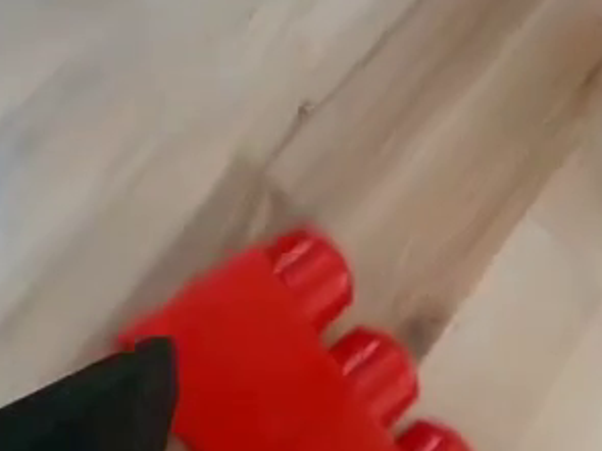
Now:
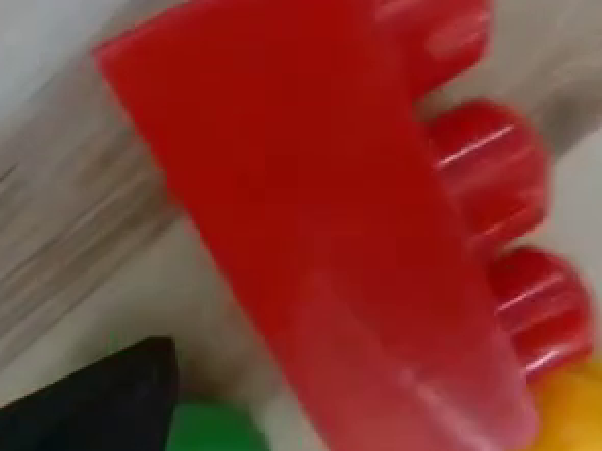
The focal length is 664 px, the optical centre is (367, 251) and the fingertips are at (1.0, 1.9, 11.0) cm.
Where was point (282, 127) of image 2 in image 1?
[245, 357]
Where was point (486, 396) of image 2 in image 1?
out of view
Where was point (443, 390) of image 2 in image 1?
out of view
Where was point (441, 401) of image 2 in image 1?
out of view
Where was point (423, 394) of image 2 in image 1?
out of view
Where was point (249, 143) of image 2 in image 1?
[227, 371]
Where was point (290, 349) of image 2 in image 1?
out of view
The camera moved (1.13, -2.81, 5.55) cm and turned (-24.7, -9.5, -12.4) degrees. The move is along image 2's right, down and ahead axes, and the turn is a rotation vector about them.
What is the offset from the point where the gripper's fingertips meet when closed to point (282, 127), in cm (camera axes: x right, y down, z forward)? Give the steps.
Same point in image 1: (245, 357)
Lens distortion: small
With the camera's turn undone = (245, 357) rotated by (24.7, 9.5, 12.4) degrees = (367, 50)
Parallax in x = 367 - 282 = 85 px
Pixels from centre = 367 - 367 = 0 px
Depth = (focal length × move right - pixels from centre × move ahead) / parallax = (664 × 1.13 - 0 × 5.55) / 85 = (750.32 - 0) / 85 = 750.32 / 85 = 8.8 cm
Right of the camera = (x - centre x) × depth / focal length = (282 - 367) × 8.8 / 664 = -1.1 cm
Down from the camera = (y - centre y) × depth / focal length = (127 - 251) × 8.8 / 664 = -1.6 cm
From the fingertips = (right, down, depth) - fingertips = (-1.1, -1.6, 8.8) - (1.0, 1.9, 11.0) = (-2.1, -3.5, -2.2) cm
Between the fingers? no
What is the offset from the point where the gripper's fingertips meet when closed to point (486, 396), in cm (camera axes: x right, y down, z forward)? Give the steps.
Same point in image 1: out of view, so can't triangulate
Depth ≈ 11.8 cm
Right of the camera = (x - centre x) × depth / focal length = (486 - 367) × 11.8 / 664 = 2.1 cm
Down from the camera = (y - centre y) × depth / focal length = (396 - 251) × 11.8 / 664 = 2.6 cm
From the fingertips = (right, down, depth) - fingertips = (2.1, 2.6, 11.8) - (1.0, 1.9, 11.0) = (1.1, 0.7, 0.8) cm
Between the fingers? maybe
